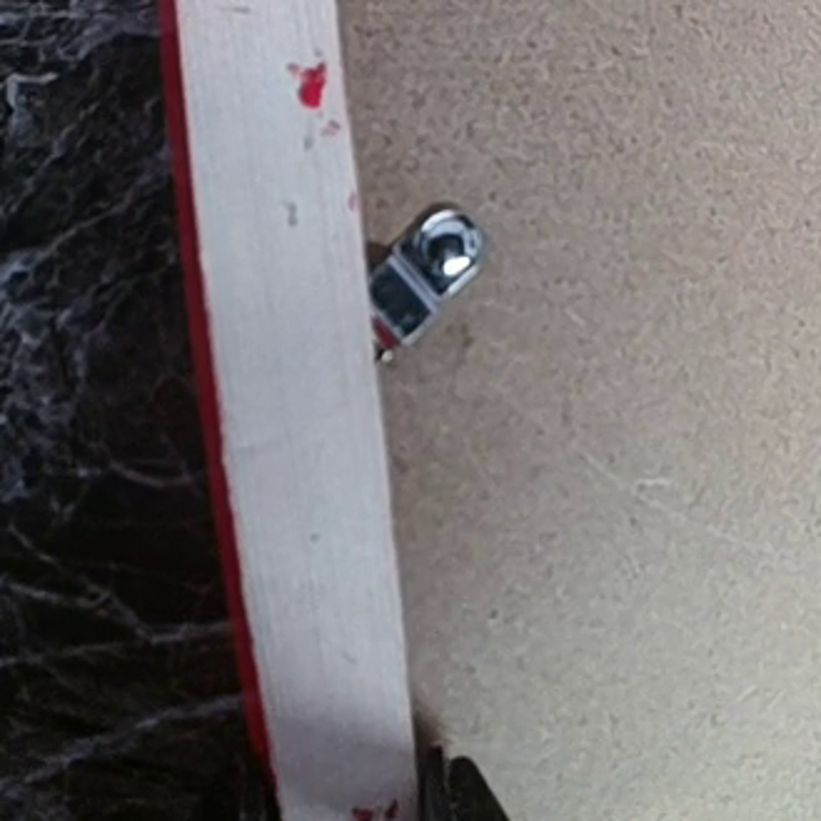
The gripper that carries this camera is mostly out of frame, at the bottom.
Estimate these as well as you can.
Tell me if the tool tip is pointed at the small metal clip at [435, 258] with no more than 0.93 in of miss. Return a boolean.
False
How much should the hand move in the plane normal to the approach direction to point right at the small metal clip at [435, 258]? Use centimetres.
right by 0.9 / up by 5.7
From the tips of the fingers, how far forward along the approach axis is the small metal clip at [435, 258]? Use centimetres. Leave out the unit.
2.8
